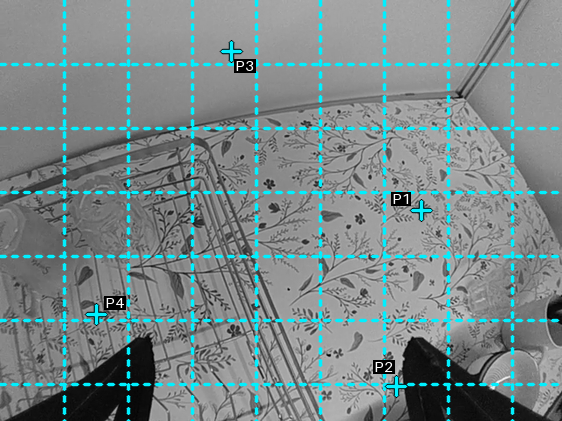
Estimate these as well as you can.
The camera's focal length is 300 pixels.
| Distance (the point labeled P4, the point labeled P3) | 40.0 centimetres. |
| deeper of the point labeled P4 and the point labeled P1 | The point labeled P1. |
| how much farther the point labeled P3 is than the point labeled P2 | 7.4 centimetres. |
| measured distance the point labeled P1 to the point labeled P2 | 27.7 centimetres. |
